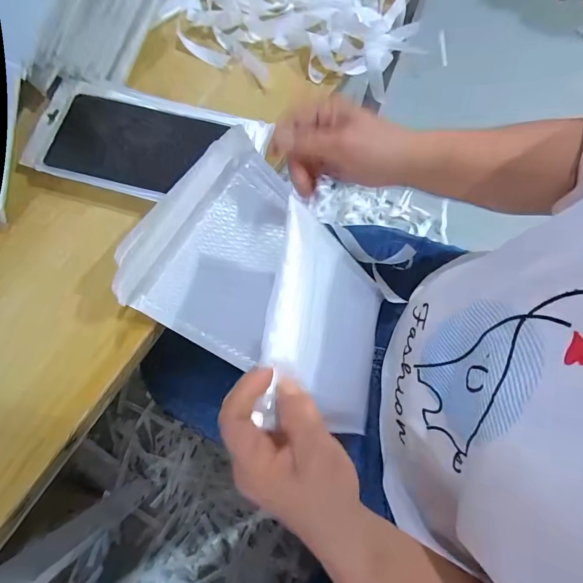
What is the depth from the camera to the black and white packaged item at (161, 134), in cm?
39.5
